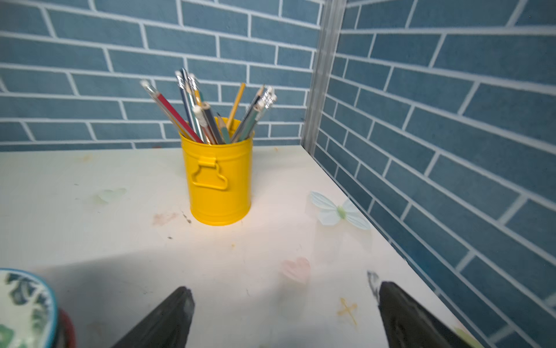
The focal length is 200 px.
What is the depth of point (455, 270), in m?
0.266
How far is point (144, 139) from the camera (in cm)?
43.1
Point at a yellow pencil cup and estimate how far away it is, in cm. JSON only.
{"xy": [217, 164], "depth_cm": 23.1}
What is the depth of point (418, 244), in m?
0.313
